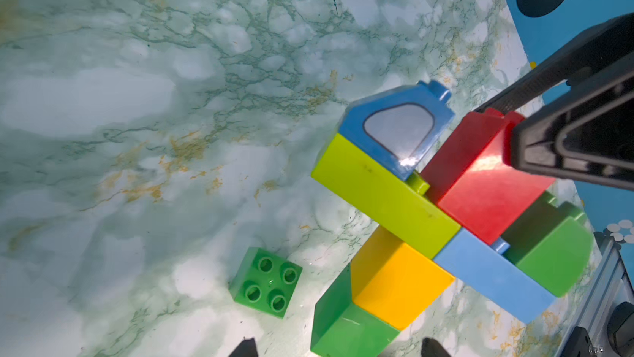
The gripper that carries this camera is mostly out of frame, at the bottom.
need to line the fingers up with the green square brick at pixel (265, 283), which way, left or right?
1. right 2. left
2.

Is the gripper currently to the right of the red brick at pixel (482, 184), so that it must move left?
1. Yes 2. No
2.

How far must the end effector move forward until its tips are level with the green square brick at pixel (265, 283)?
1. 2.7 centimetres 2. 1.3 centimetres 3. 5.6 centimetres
3.

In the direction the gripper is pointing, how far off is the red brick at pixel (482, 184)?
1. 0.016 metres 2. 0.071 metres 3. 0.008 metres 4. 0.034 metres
4.

